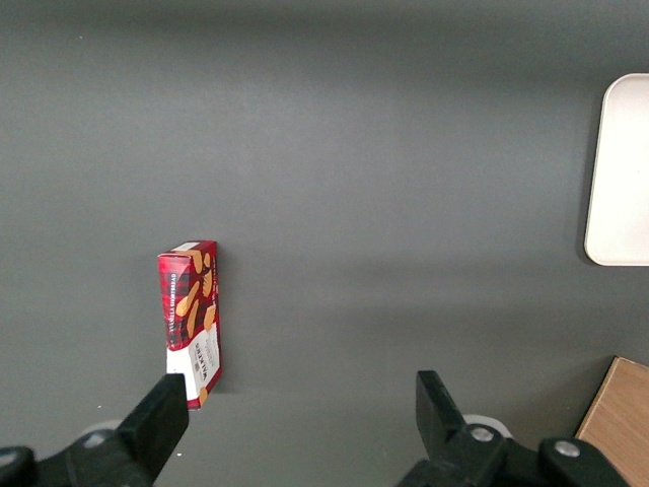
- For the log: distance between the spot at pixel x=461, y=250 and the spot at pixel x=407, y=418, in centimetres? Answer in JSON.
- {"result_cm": 28.1}
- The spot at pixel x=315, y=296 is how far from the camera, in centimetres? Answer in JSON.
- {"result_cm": 55.9}
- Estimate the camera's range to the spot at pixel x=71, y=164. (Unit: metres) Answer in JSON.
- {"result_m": 0.524}
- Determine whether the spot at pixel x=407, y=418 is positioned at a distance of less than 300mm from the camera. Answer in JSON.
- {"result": false}
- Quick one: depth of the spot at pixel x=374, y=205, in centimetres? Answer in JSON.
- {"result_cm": 53.8}
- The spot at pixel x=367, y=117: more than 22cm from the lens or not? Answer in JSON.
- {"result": true}
